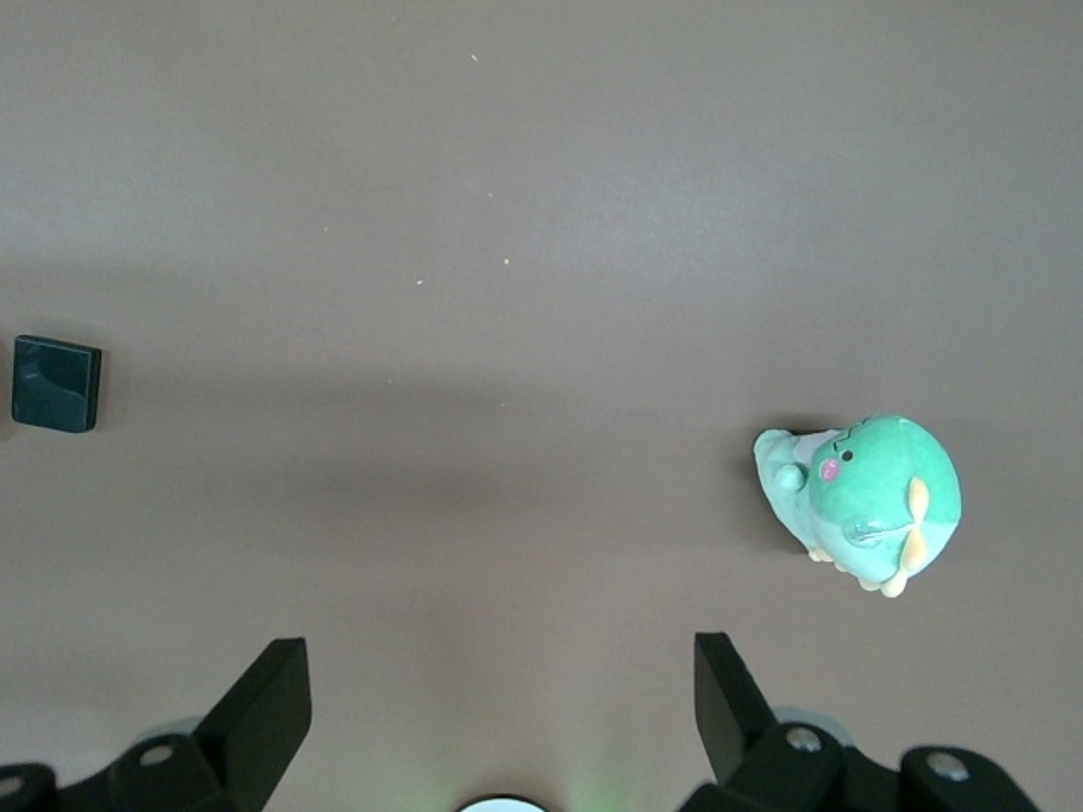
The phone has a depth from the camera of 61.0 cm.
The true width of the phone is 7.7 cm.
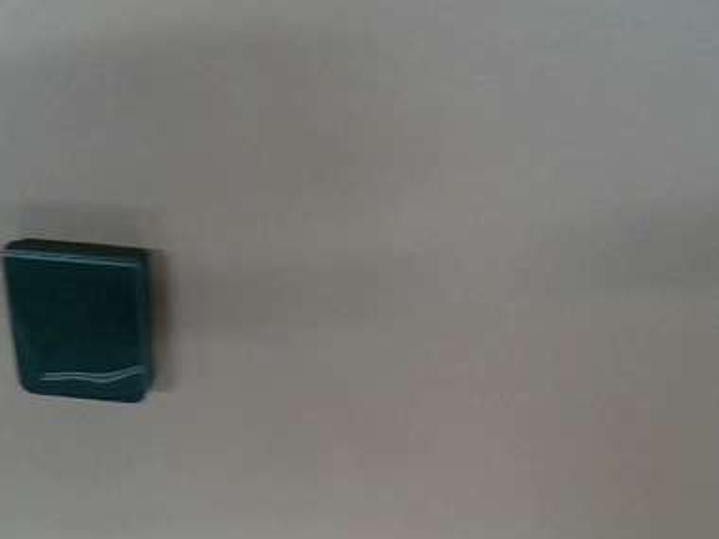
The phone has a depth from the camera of 36.3 cm.
